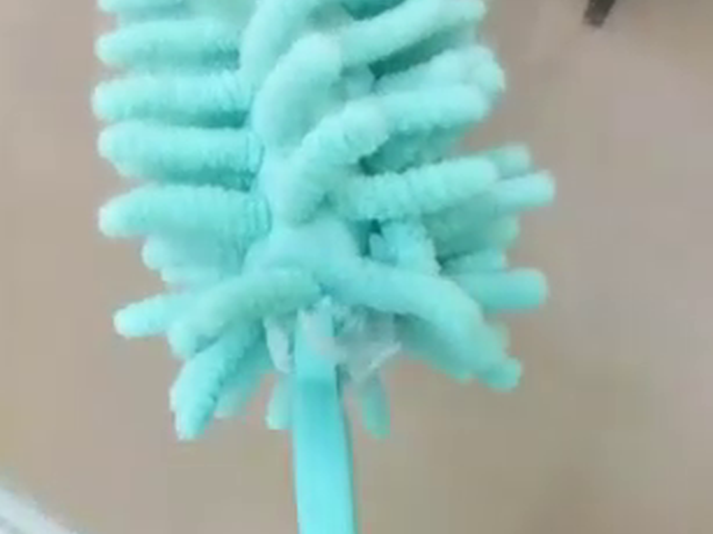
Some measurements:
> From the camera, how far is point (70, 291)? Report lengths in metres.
Approximately 0.470 m
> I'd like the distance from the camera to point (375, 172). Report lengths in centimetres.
Approximately 11.4 cm
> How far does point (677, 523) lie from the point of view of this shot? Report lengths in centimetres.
Approximately 41.3 cm
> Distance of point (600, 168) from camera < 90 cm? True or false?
True
